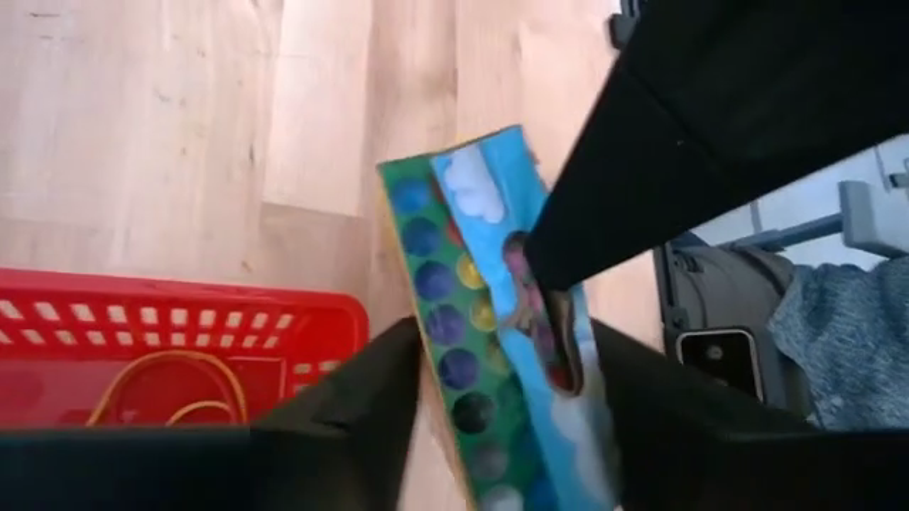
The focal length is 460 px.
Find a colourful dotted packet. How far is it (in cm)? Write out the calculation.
Position in the image: (465, 192)
Edge pixels: (428, 352), (585, 312)
Size in the image = sqrt((585 - 428)^2 + (352 - 312)^2) = 162 px
Physical size ≈ 3.4 cm
Distance from the camera = focal length * physical size / size in the image = 460 * 3.4 / 162 = 9.7 cm
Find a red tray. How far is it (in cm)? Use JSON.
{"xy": [247, 339], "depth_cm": 14.9}
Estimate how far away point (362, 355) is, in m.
0.083
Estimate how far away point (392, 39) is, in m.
0.238
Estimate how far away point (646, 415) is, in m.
0.073
